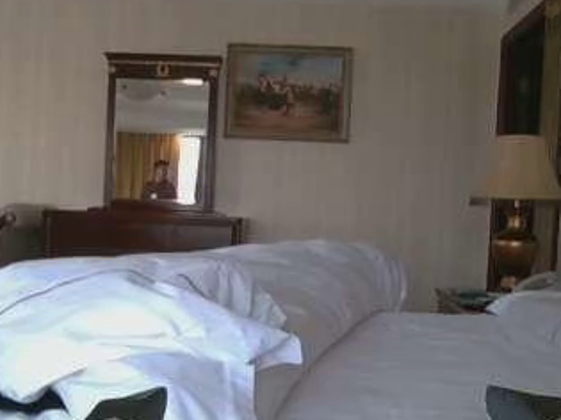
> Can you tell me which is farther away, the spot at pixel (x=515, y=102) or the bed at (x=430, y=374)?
The spot at pixel (x=515, y=102) is the more distant one.
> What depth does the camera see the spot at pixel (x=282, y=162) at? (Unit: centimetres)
448.9 centimetres, roughly.
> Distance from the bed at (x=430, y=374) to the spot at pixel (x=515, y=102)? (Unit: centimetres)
It's about 305.9 centimetres.
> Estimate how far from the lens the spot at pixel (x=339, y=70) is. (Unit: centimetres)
It's roughly 447.2 centimetres from the lens.
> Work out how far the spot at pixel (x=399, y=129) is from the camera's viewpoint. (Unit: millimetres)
It's roughly 4464 millimetres from the lens.
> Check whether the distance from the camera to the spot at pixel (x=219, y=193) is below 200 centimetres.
no
